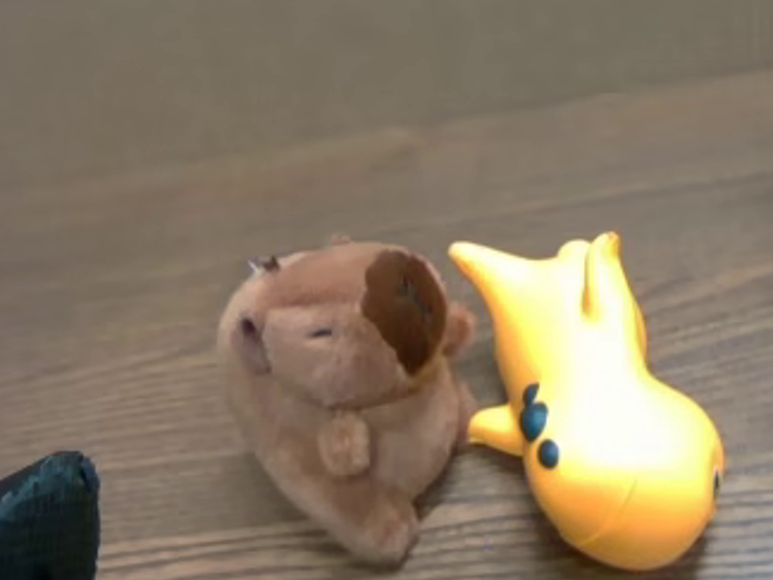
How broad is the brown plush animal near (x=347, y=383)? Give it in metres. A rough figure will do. Looks like 0.10 m.
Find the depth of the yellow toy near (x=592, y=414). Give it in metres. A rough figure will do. 0.24 m.
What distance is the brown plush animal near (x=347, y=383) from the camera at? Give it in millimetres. Approximately 247 mm.
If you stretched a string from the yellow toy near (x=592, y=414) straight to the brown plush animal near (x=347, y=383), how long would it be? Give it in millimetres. Roughly 78 mm.
